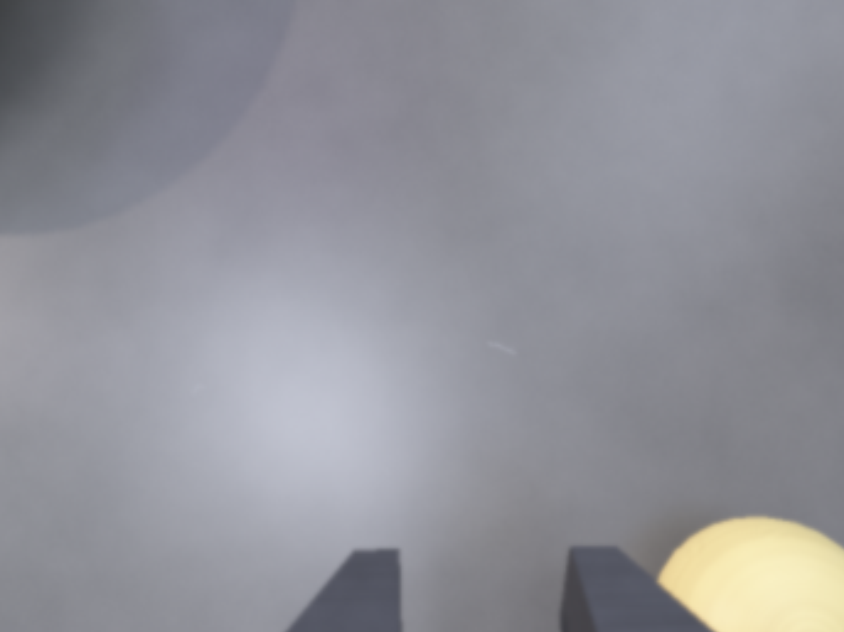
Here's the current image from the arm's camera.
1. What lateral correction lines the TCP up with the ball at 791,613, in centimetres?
right: 5.5 centimetres
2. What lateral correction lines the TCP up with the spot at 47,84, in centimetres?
left: 11.1 centimetres
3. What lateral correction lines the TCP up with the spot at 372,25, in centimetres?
left: 1.9 centimetres
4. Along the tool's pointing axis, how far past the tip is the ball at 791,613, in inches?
~0.5 inches
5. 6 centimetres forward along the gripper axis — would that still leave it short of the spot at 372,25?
yep
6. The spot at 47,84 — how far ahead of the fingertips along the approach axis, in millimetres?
~146 millimetres
